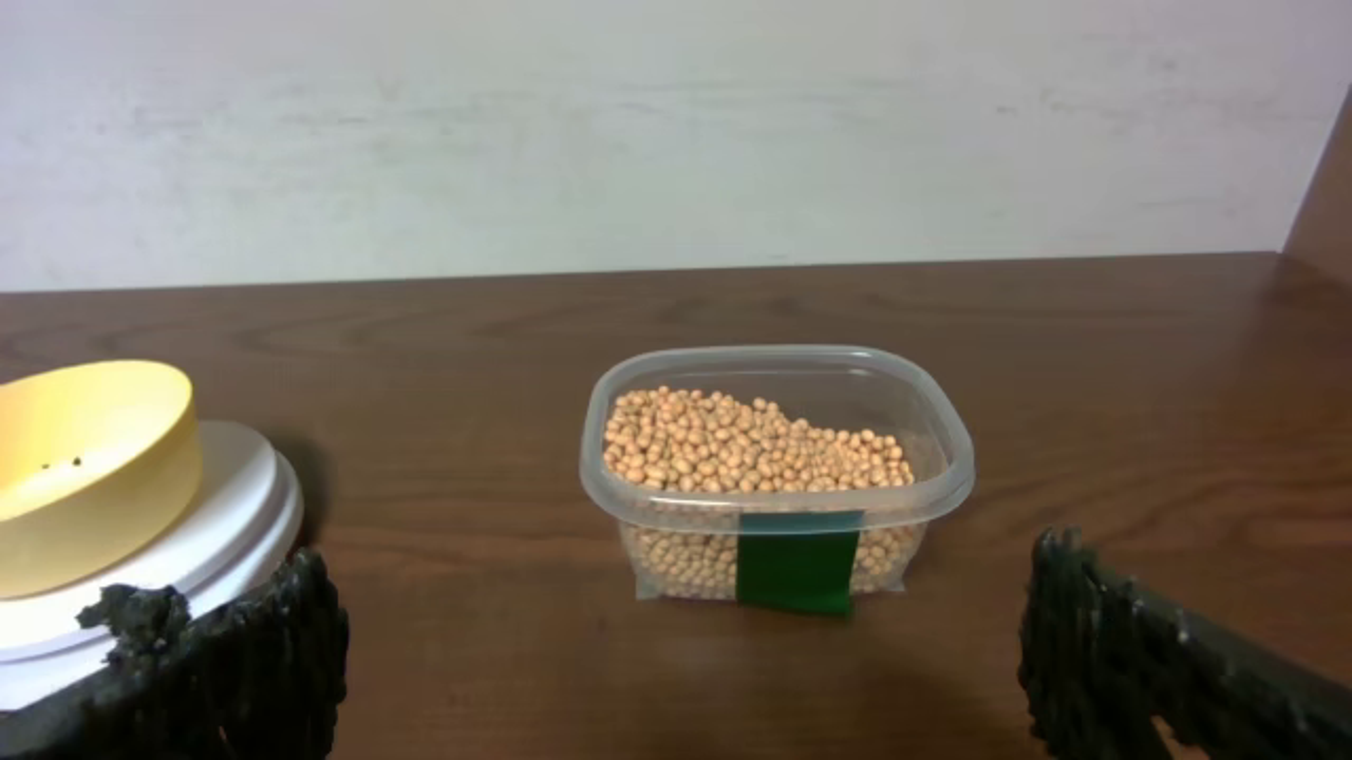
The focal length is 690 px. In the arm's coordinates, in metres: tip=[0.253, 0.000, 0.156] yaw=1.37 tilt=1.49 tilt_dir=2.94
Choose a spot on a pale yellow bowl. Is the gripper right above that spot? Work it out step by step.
Pale yellow bowl: at (87, 400)
Going straight down, the gripper lands: below the image
Gap right in the image ≈ -0.277 m
Gap up in the image ≈ 0.205 m
Image right, in the arm's axes = (cos(yaw), sin(yaw)) = (cos(1.37), sin(1.37)) = (0.199, 0.980)
Image up, in the arm's axes = (-sin(yaw), cos(yaw)) = (-0.980, 0.199)
Move = gap right · image right + gap up · image up = -0.277 · (0.199, 0.980) + 0.205 · (-0.980, 0.199) = (-0.256, -0.231) m
New position = tip + move = (0.253, 0.000) + (-0.256, -0.231) = (-0.003, -0.231) m
Length of the move = √((-0.256)² + (-0.231)²) = 0.345 m
Lined up (within 0.02 m)? 0.345 ≥ 0.02, so no
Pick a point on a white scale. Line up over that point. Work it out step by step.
White scale: at (218, 552)
Going straight down, the gripper lands: below the image
Gap right in the image ≈ -0.195 m
Gap up in the image ≈ 0.145 m
Image right, in the arm's axes = (cos(yaw), sin(yaw)) = (cos(1.37), sin(1.37)) = (0.199, 0.980)
Image up, in the arm's axes = (-sin(yaw), cos(yaw)) = (-0.980, 0.199)
Move = gap right · image right + gap up · image up = -0.195 · (0.199, 0.980) + 0.145 · (-0.980, 0.199) = (-0.181, -0.162) m
New position = tip + move = (0.253, 0.000) + (-0.181, -0.162) = (0.072, -0.162) m
Length of the move = √((-0.181)² + (-0.162)²) = 0.243 m
Lined up before the move (within 0.02 m)? 0.243 ≥ 0.02, so no
